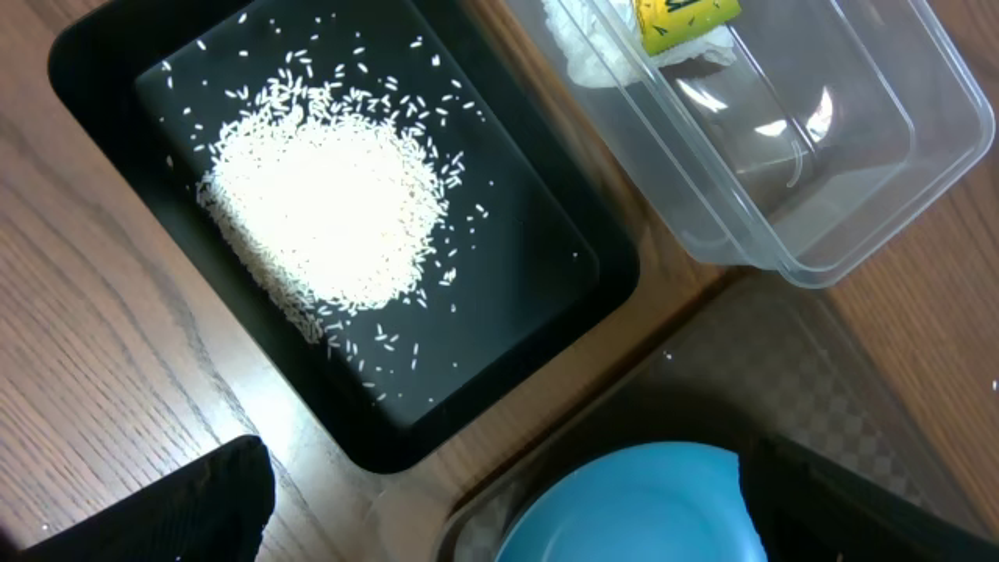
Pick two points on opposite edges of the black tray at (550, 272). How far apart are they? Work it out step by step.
Real size ≈ 20.4 cm
Opposite edges: (205, 277), (489, 50)
Size in pixels = √((489 − 205)² + (277 − 50)²) = 364 px
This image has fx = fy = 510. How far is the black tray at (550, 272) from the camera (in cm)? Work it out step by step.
Depth = focal length × real size / size in pixels = 510 × 20.4 / 364 = 28.6 cm
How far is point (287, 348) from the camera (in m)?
0.282
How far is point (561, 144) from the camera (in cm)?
29.7
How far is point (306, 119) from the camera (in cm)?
28.8
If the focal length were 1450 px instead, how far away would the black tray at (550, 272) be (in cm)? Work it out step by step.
Depth = focal length × real size / size in pixels = 1450 × 20.4 / 364 = 81.3 cm
